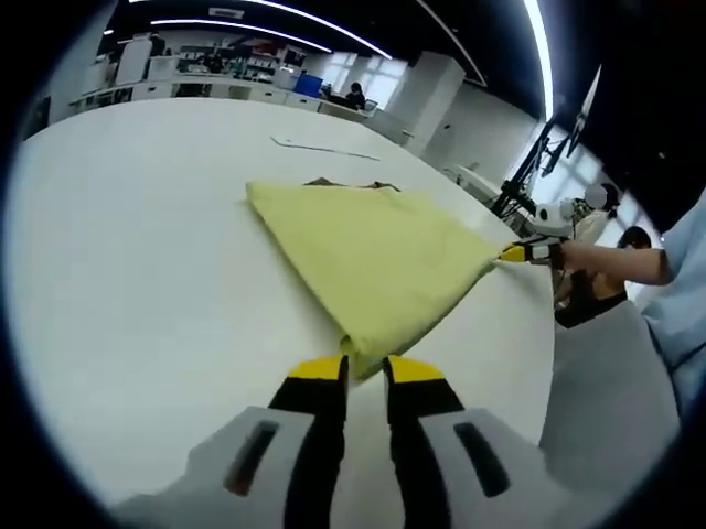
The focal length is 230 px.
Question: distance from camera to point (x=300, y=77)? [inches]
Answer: 73.3 in

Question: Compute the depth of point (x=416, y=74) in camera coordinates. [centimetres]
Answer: 326.4 cm

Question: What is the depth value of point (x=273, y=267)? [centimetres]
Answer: 16.9 cm

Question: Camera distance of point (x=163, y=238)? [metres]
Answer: 0.136 m

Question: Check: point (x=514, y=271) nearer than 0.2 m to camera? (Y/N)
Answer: N

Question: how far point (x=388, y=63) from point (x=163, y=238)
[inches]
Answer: 246.0 in

